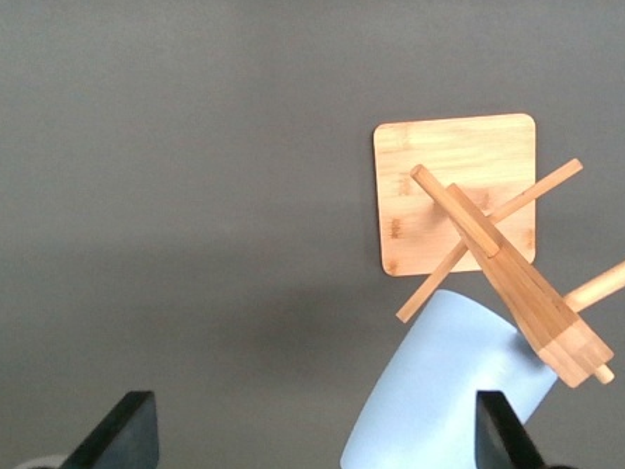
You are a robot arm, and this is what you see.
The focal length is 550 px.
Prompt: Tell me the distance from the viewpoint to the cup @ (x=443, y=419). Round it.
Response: Roughly 10in from the viewpoint.

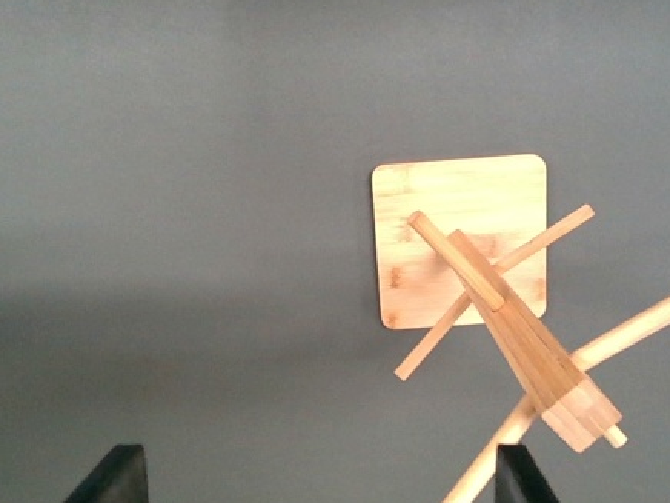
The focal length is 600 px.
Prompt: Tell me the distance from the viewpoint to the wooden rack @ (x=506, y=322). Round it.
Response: Roughly 13in from the viewpoint.

